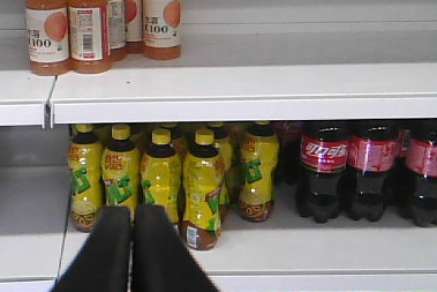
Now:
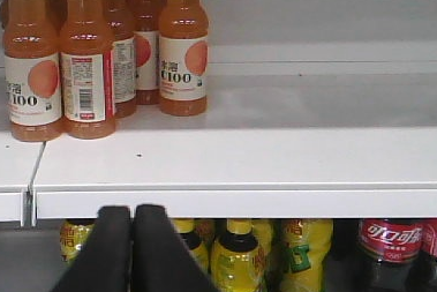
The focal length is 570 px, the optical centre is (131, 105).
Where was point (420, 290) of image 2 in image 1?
[349, 197]
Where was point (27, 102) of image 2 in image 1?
[43, 44]
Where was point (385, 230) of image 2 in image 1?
[318, 147]
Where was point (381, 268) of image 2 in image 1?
[316, 179]
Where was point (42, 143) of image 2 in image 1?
[54, 77]
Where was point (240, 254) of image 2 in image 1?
[205, 160]
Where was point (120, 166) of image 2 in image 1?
[114, 89]
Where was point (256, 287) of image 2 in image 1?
[217, 186]
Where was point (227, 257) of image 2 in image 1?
[195, 163]
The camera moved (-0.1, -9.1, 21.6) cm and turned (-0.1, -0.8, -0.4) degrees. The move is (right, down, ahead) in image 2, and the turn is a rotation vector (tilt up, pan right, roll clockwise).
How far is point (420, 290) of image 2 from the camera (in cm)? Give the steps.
Match in image 1: (349, 197)
Lens distortion: small
With the camera's turn undone = (349, 197) rotated by (0.1, 0.8, 0.4) degrees = (357, 198)
Shift in y = 198 - 290 = -92 px
Pixels from centre = 198 - 105 = 93 px
Depth = (focal length * move down - pixels from centre * move ahead) / shift = (570 * (-9.1) - 93 * 21.6) / (-92) = (-5187 - 2008.8) / (-92) = -7195.8 / (-92) = 78.2 cm
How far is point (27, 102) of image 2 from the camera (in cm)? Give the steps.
Match in image 1: (43, 44)
Lens distortion: small
With the camera's turn undone = (43, 44) rotated by (0.1, 0.8, 0.4) degrees = (52, 43)
Shift in y = 43 - 102 = -59 px
Pixels from centre = 43 - 105 = -62 px
Depth = (focal length * move down - pixels from centre * move ahead) / shift = (570 * (-9.1) - (-62) * 21.6) / (-59) = (-5187 - (-1339.2)) / (-59) = -3847.8 / (-59) = 65.2 cm
